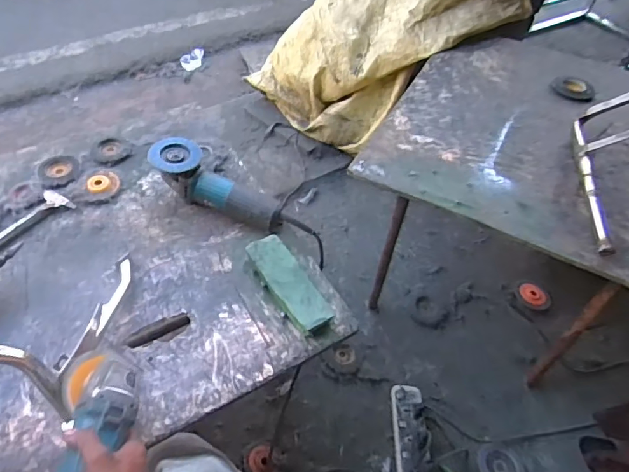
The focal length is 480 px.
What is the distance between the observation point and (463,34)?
1282mm

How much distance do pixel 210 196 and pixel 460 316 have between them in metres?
0.730

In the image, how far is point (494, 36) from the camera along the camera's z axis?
4.482 feet

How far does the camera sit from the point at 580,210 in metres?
0.916

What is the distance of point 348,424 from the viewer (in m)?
1.082

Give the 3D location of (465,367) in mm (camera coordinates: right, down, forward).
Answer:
(334, 293, 1186)

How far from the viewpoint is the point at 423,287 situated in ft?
4.300

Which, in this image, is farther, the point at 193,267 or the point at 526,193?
the point at 526,193

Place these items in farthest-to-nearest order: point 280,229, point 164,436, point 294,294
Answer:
point 280,229, point 294,294, point 164,436

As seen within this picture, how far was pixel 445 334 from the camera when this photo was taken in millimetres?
1224

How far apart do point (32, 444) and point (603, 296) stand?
0.933 meters

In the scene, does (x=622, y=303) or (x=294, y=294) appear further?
(x=622, y=303)

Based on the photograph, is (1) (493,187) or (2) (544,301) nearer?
(1) (493,187)

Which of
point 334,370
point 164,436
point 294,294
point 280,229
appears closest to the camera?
point 164,436

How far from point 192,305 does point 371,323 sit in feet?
1.832

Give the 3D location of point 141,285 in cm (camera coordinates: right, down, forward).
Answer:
(-29.3, 8.1, 79.1)

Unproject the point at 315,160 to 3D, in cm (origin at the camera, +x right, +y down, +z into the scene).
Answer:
(-0.3, -24.3, 151.0)

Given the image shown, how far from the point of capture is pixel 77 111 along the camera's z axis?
5.862 ft

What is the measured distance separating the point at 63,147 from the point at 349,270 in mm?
769

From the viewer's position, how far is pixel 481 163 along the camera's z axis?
0.997 metres

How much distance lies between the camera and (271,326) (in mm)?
773

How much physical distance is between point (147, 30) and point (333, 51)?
3.938 ft

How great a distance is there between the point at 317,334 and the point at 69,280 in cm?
41.6
